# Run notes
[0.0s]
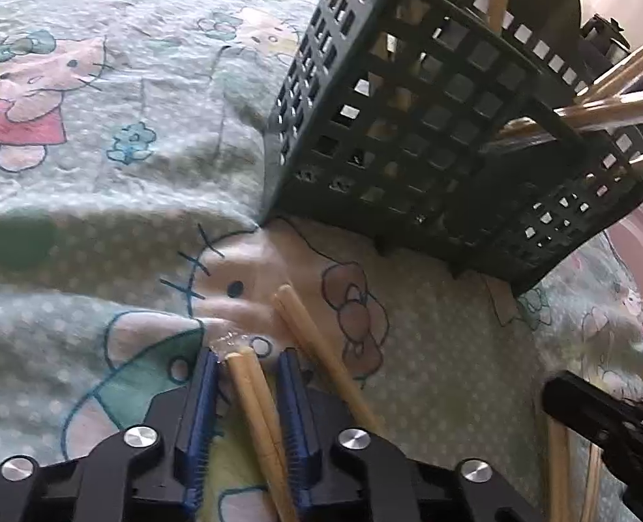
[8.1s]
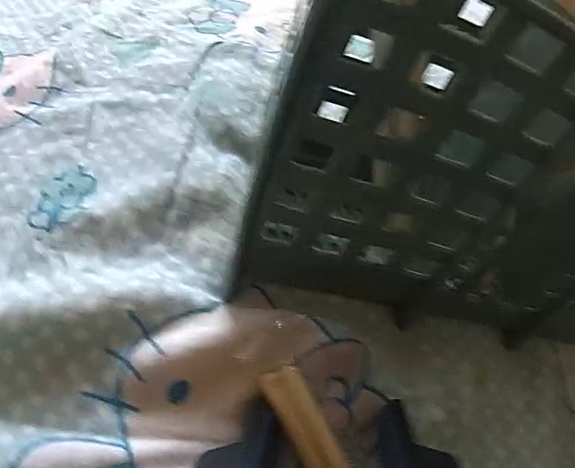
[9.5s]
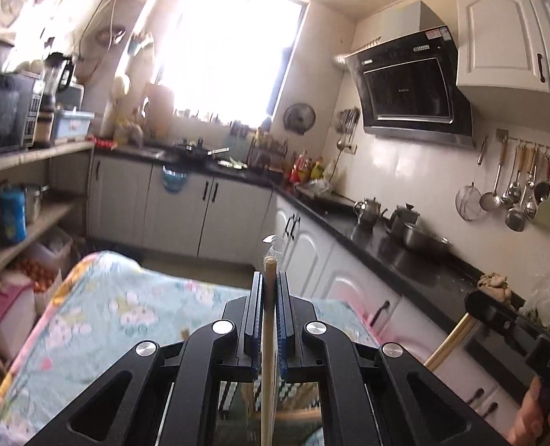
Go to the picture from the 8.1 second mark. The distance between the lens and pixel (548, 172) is 92mm.
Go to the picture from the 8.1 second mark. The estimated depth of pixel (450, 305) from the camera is 144mm.
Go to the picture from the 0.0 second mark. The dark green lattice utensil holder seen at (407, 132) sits 135mm from the camera.
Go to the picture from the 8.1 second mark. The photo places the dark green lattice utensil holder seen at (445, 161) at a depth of 96mm.
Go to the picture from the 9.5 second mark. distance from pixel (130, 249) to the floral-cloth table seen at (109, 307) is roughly 1294mm
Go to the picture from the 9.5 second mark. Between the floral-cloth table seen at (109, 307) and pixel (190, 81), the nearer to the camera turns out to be the floral-cloth table seen at (109, 307).
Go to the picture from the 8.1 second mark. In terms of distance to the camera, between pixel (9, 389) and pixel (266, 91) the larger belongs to pixel (266, 91).
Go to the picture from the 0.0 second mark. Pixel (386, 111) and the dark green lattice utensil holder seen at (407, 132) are 12mm apart.
